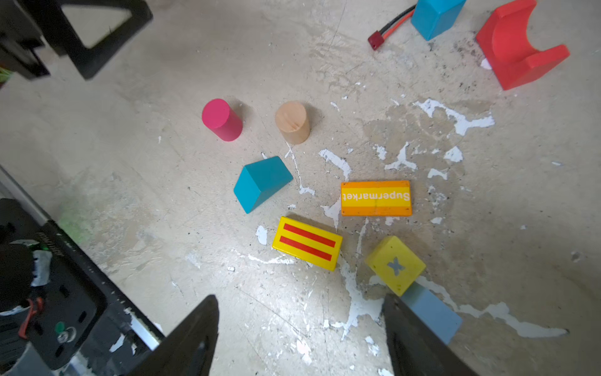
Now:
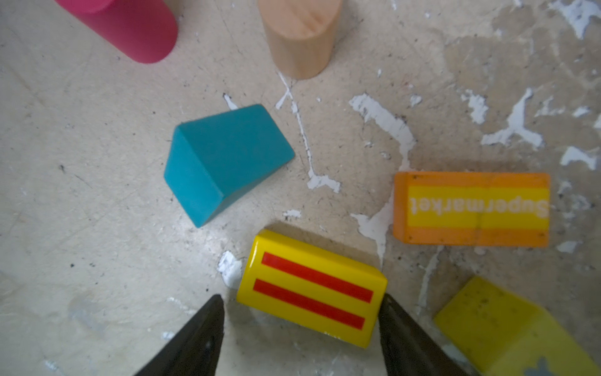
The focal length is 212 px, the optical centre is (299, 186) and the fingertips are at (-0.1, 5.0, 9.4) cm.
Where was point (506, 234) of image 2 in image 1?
[390, 209]
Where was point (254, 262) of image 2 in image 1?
[279, 228]
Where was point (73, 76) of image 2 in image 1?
[197, 148]
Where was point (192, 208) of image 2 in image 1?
[245, 203]
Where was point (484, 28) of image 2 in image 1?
[382, 116]
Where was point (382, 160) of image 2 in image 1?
[335, 179]
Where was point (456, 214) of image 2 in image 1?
[365, 200]
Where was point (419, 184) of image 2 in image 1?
[346, 187]
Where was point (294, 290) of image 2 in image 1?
[298, 241]
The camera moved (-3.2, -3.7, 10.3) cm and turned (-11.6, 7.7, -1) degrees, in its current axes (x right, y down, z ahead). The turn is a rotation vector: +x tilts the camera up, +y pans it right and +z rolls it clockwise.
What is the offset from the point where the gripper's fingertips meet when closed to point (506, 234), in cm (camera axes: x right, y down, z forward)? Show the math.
Match in image 1: (390, 209)
Lens distortion: small
With the camera's turn undone = (390, 209) rotated by (11.6, -7.7, 1) degrees = (358, 167)
Parallax in x = 358 - 506 = -148 px
Pixels from centre = 358 - 299 = 59 px
Depth = (focal length * move right - pixels from centre * move ahead) / parallax = (212 * (-3.2) - 59 * 10.3) / (-148) = (-678.4 - 607.7) / (-148) = -1286.1 / (-148) = 8.7 cm
Right of the camera = (x - centre x) * depth / focal length = (506 - 299) * 8.7 / 212 = 8.5 cm
Down from the camera = (y - centre y) * depth / focal length = (234 - 186) * 8.7 / 212 = 2.0 cm
From the fingertips = (right, down, depth) - fingertips = (8.5, 2.0, 8.7) - (-0.1, 5.0, 9.4) = (8.6, -3.0, -0.7) cm
Is that point where the fingertips would close? no
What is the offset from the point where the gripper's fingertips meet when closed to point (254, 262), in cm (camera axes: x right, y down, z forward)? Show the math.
Match in image 1: (279, 228)
Lens distortion: small
With the camera's turn undone = (279, 228) rotated by (11.6, -7.7, 1) degrees = (250, 184)
Parallax in y = 184 - 262 = -78 px
Pixels from centre = 184 - 186 = -2 px
Depth = (focal length * move down - pixels from centre * move ahead) / parallax = (212 * (-3.7) - (-2) * 10.3) / (-78) = (-784.4 - (-20.6)) / (-78) = -763.8 / (-78) = 9.8 cm
Right of the camera ≈ -2.1 cm
Down from the camera ≈ 3.3 cm
From the fingertips = (right, down, depth) - fingertips = (-2.1, 3.3, 9.8) - (-0.1, 5.0, 9.4) = (-2.0, -1.7, 0.4) cm
Is that point where the fingertips would close? maybe
